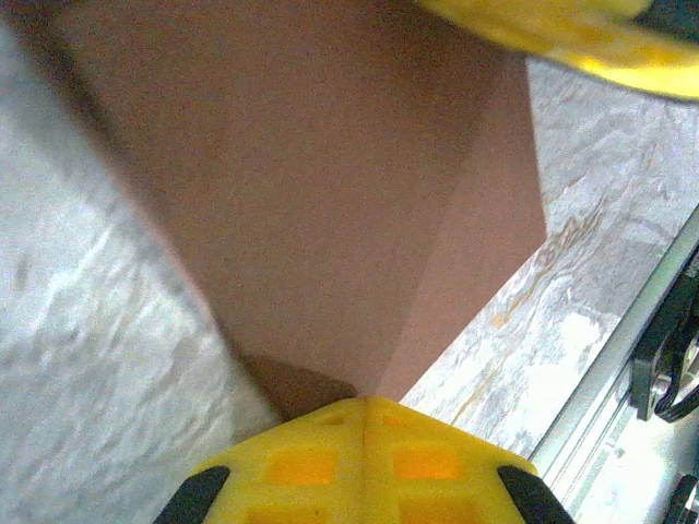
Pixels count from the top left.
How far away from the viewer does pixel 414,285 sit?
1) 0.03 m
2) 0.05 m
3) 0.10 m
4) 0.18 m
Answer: 3
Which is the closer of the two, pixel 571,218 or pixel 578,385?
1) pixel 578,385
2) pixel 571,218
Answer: 2
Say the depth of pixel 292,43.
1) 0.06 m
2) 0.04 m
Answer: 1
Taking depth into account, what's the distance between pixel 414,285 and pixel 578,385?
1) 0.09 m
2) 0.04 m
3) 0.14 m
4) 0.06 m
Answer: 3
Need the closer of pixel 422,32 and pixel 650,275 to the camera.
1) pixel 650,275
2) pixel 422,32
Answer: 2
